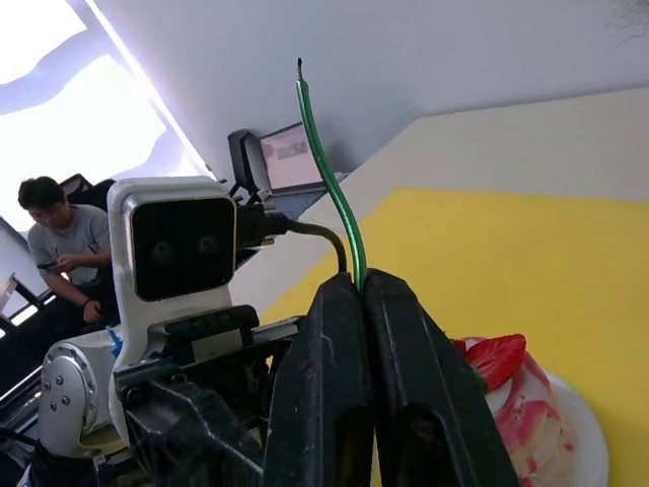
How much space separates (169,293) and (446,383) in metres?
0.122

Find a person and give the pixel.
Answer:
(45, 218)

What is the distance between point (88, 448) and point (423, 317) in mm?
248

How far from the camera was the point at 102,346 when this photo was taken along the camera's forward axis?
227 mm

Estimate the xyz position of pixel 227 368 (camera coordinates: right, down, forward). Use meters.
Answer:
(-0.036, 0.047, 0.147)

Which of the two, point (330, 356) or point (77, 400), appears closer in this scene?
point (330, 356)

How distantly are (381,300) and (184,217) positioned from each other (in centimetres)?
9.9

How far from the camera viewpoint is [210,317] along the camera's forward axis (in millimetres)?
156

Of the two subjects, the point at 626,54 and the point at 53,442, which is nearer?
the point at 53,442

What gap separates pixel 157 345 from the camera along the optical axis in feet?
0.482

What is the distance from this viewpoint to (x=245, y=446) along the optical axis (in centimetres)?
7.9

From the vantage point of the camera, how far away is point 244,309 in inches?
6.51

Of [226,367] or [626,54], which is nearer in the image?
[226,367]

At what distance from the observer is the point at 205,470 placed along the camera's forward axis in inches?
3.27

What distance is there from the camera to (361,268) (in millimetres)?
95

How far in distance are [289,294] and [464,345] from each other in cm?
34.7

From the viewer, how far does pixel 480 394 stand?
6.1 cm

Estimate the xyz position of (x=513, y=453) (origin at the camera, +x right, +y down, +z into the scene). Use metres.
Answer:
(0.095, 0.107, 0.197)
